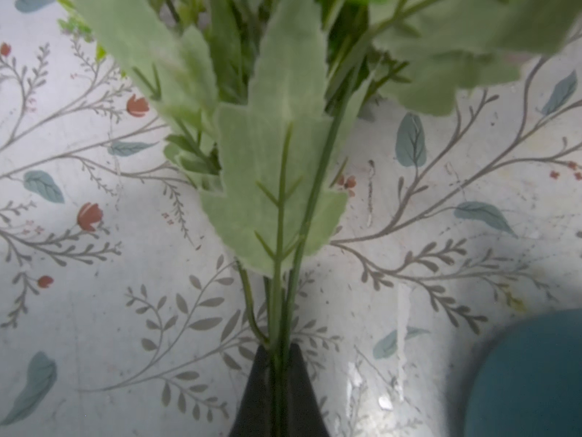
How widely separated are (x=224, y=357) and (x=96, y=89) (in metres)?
0.132

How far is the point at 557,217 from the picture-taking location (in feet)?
0.379

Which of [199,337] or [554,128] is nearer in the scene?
[199,337]

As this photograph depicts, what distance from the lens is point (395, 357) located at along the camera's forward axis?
10.1 cm

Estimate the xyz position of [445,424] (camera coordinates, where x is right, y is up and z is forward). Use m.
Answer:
(0.059, -0.074, 0.098)

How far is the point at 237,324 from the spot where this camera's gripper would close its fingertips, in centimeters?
2.0

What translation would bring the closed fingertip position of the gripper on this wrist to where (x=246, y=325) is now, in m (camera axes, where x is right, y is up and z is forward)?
(-0.012, 0.010, 0.006)

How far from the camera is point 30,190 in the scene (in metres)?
0.104

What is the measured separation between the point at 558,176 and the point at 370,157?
0.085 meters

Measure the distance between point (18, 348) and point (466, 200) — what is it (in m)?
0.199

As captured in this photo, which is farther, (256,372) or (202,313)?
(202,313)

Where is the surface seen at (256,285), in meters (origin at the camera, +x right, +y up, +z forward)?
(-0.015, -0.026, 0.103)

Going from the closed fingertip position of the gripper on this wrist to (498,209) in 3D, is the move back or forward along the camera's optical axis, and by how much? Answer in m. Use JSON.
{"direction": "forward", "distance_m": 0.021}

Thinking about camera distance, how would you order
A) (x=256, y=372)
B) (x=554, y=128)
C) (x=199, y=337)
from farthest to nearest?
(x=554, y=128) → (x=199, y=337) → (x=256, y=372)

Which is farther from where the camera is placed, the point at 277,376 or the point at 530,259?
the point at 530,259

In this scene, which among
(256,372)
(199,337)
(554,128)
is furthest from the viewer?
(554,128)

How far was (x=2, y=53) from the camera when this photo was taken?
115 mm

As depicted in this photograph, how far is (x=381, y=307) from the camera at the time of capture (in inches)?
4.11

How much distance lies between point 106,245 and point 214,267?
0.160ft

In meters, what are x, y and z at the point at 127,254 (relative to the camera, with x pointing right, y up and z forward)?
(-0.071, -0.015, 0.102)

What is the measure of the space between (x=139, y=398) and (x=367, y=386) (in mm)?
90

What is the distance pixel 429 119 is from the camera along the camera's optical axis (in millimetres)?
121

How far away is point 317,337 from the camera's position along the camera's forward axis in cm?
10.1

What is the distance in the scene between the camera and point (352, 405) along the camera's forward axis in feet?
0.319

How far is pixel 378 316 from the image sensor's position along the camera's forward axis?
104mm

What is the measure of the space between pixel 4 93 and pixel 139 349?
5.26 inches

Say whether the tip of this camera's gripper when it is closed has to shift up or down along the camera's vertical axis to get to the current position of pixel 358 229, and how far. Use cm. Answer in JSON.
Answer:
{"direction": "up", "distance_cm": 4.7}
